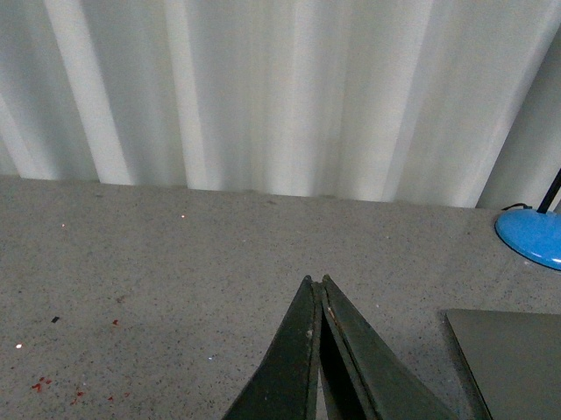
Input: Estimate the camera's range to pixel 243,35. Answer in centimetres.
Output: 47.1 centimetres.
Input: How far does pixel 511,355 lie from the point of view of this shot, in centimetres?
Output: 34.8 centimetres.
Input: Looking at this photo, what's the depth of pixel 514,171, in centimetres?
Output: 58.4 centimetres.
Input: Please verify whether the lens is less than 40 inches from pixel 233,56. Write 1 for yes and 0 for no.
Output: 1
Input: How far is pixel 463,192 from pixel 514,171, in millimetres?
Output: 95 millimetres.
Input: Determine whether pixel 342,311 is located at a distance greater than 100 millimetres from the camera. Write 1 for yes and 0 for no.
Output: 0
